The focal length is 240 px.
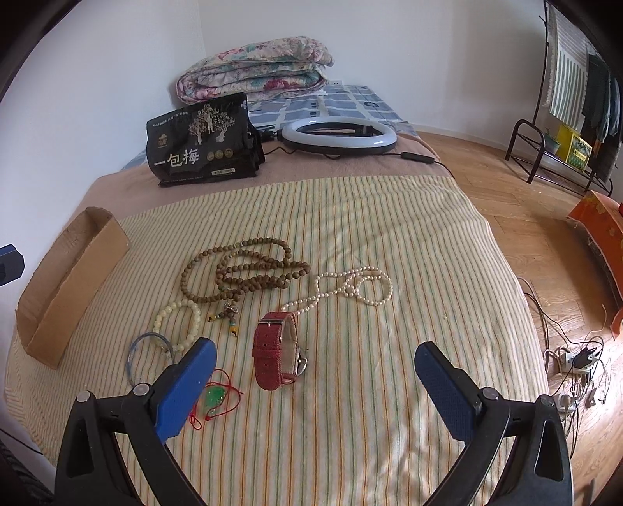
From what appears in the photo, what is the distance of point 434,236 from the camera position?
26.8 centimetres

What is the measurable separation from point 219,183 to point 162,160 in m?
0.138

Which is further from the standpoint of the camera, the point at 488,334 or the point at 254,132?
the point at 254,132

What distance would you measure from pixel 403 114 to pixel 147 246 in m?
1.687

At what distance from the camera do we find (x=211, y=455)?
0.456ft

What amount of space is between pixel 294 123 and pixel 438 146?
46.62 inches

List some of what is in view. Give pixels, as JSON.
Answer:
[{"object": "ring light", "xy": [339, 134]}, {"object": "power strip", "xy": [567, 361]}]

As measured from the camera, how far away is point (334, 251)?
0.264m

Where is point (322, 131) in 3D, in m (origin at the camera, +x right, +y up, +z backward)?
(0.023, 0.337, -0.511)

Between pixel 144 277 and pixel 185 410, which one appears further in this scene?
pixel 144 277

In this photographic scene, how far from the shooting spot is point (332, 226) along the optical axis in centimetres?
28.7

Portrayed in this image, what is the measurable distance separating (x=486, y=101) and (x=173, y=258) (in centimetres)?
204.0

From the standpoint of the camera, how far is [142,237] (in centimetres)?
31.0

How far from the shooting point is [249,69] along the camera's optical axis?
771mm

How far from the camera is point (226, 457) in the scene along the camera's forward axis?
140 mm

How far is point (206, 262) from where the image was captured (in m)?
0.264

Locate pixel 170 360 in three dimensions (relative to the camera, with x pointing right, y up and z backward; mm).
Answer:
(-140, -88, -193)

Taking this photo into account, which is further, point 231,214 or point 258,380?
point 231,214
